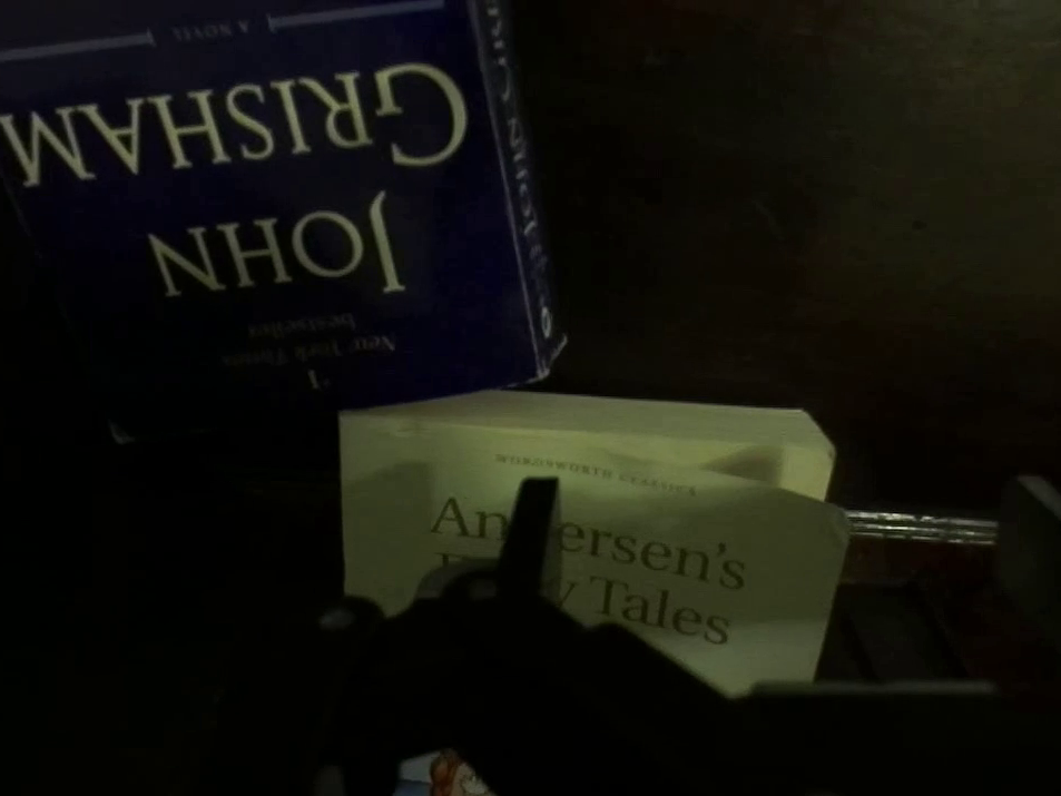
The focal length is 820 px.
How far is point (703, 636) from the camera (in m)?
0.210
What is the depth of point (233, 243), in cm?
18.1
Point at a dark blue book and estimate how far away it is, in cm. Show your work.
Pixel: (257, 148)
Opposite edges: (22, 219), (527, 154)
Apparent size = √((527 - 22)² + (219 - 154)²) = 509 px
Actual size ≈ 11.0 cm
Depth = focal length · actual size / apparent size = 820 · 11.0 / 509 = 17.7 cm
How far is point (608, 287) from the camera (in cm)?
21.9
